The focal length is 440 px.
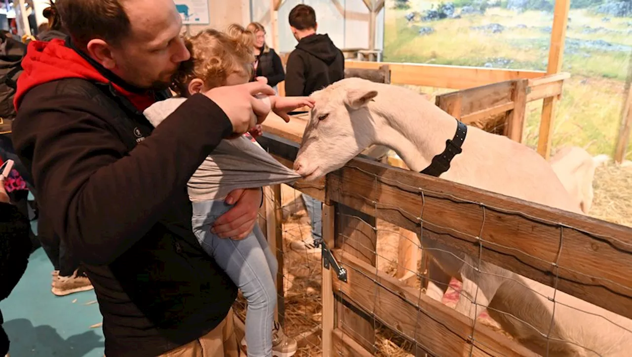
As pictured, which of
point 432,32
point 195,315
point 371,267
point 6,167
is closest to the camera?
point 195,315

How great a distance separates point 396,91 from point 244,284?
1212mm

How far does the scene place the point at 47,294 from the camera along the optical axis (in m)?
3.99

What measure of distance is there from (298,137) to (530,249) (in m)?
1.60

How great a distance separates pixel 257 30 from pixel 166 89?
12.8 feet

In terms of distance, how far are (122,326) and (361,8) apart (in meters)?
11.8

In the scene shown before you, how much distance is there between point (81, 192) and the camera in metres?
0.85

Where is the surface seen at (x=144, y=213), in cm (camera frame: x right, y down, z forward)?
(-34, 7, 87)

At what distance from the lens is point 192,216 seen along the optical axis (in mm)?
1437

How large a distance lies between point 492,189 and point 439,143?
0.32 m

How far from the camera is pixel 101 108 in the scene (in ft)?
3.44

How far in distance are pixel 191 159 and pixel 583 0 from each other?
918 cm

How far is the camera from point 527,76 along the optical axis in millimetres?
4984

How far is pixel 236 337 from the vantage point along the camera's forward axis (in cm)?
271

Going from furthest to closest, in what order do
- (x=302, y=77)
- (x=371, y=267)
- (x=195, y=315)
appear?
(x=302, y=77), (x=371, y=267), (x=195, y=315)

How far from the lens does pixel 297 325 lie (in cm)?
346

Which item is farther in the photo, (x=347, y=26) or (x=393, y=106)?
(x=347, y=26)

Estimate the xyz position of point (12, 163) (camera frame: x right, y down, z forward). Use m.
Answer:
(-1.63, -0.08, 2.34)

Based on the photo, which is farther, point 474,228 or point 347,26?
point 347,26

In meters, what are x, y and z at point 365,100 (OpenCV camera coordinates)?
(0.23, -0.36, 2.03)

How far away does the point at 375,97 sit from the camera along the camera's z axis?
2.15 metres

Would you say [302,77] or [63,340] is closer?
[63,340]

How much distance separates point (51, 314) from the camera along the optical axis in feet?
12.0
